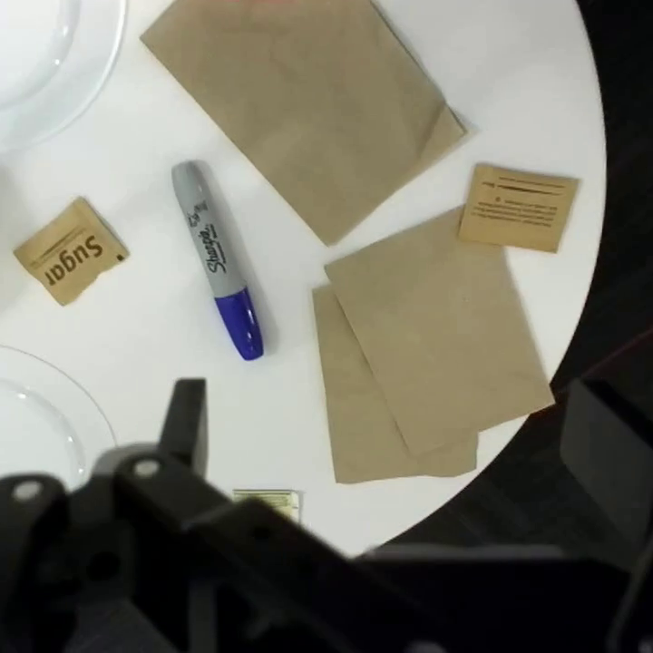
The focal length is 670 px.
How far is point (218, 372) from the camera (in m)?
0.473
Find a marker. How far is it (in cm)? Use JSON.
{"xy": [228, 282], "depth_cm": 42.5}
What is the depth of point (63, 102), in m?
0.391
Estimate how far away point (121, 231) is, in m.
0.426
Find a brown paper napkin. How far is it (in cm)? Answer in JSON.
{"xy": [300, 73], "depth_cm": 37.9}
